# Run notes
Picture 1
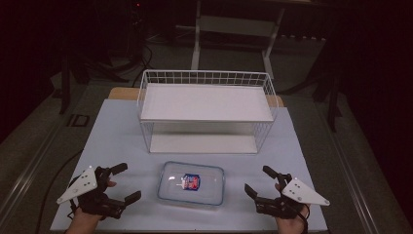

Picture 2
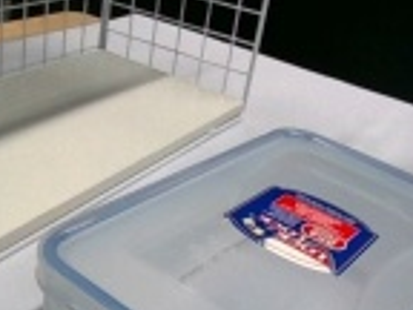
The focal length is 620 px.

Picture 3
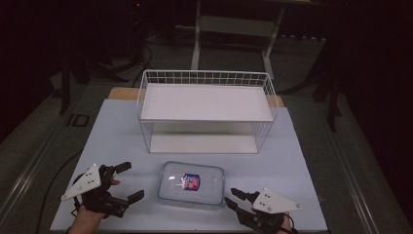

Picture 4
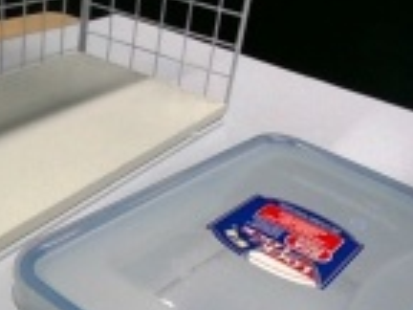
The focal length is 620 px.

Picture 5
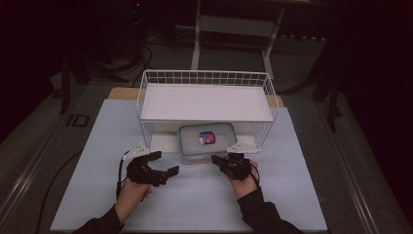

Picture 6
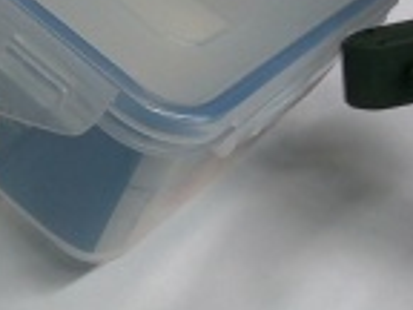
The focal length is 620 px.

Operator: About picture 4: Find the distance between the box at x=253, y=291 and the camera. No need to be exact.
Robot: Around 22 cm.
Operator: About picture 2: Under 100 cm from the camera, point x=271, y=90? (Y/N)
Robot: Y
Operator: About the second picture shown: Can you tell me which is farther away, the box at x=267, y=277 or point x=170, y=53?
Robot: My answer is point x=170, y=53.
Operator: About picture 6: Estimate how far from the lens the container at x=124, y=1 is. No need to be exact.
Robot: Depth: 16 cm.
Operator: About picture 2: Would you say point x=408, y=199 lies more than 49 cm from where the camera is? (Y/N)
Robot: N
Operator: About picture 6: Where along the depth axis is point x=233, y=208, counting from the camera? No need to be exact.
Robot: Its depth is about 25 cm.
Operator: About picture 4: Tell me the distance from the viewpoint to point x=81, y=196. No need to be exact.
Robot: Maybe 37 cm.
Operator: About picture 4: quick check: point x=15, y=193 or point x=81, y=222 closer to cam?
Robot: Point x=81, y=222 is nearer the lens.
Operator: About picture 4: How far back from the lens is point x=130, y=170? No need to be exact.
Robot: Point x=130, y=170 sits about 41 cm away.
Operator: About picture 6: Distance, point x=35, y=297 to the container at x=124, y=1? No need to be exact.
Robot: About 9 cm, straight-line.
